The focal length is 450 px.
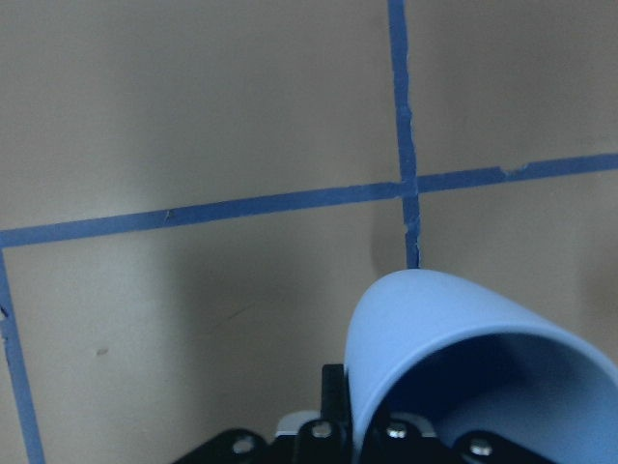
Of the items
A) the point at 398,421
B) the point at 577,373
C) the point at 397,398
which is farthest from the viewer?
the point at 397,398

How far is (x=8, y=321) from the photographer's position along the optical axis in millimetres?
262

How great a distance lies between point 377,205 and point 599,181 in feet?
0.44

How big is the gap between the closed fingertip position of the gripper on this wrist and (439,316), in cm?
4.3

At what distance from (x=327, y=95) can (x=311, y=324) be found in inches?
5.29

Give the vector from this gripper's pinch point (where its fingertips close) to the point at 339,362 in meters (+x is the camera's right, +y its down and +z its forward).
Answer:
(0.005, 0.021, 0.115)

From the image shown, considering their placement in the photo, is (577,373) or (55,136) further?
(55,136)

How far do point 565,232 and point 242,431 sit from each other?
239mm

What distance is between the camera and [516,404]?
0.18m

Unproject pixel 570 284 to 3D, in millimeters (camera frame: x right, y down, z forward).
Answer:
(159, 31, 275)

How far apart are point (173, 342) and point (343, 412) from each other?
170 millimetres

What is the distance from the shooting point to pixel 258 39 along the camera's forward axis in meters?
0.25

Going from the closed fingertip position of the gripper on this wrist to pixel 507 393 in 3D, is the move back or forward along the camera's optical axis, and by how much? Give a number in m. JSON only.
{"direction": "forward", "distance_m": 0.027}

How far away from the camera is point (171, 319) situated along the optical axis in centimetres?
26.7

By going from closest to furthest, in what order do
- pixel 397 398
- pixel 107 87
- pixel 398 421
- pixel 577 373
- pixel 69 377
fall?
pixel 398 421, pixel 577 373, pixel 397 398, pixel 107 87, pixel 69 377

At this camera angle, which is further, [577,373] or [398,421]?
[577,373]

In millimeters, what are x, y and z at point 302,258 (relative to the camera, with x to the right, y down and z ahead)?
(-5, 15, 265)

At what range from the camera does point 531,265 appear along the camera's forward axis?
0.27 metres

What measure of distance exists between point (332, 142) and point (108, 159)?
127 millimetres

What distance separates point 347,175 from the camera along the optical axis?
0.850 feet

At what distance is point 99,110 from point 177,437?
0.654 ft

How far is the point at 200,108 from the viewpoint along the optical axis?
0.25 m

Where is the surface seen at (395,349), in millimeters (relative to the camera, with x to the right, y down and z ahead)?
(27, 37, 142)

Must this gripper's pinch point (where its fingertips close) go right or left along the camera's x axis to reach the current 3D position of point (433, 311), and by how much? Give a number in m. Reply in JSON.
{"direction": "right", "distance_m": 0.032}

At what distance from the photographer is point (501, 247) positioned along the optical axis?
26.9cm

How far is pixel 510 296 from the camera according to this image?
10.80 inches

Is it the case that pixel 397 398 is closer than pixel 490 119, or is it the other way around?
pixel 397 398
